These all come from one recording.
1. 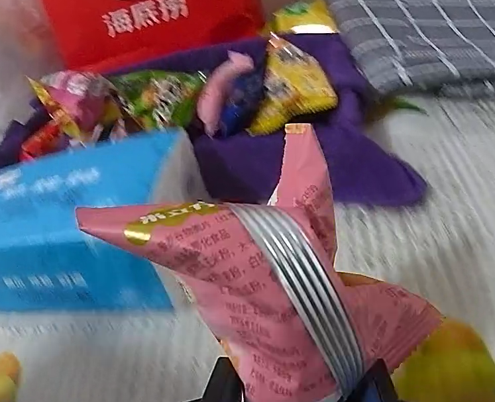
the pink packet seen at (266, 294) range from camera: 0.08 metres
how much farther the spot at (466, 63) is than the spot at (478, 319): 0.13 metres
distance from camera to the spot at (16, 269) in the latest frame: 0.20 metres
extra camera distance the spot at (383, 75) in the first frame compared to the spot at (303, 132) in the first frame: 0.20 metres
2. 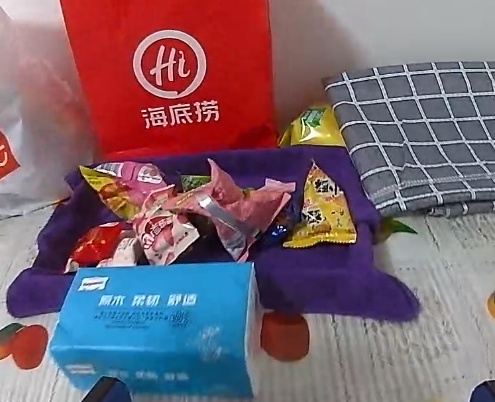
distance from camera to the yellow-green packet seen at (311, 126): 0.50 metres
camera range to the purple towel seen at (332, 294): 0.32 metres
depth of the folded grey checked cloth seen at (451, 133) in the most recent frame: 0.47 metres
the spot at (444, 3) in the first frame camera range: 0.37 metres
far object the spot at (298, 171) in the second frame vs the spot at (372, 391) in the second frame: The spot at (298, 171) in the second frame
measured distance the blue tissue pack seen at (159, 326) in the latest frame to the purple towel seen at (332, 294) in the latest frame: 0.14 metres
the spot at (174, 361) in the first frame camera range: 0.18 metres
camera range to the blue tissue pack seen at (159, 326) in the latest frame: 0.27 metres
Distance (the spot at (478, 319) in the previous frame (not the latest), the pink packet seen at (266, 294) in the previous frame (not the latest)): 0.13 metres
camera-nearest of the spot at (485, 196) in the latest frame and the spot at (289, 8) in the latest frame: The spot at (485, 196) in the latest frame
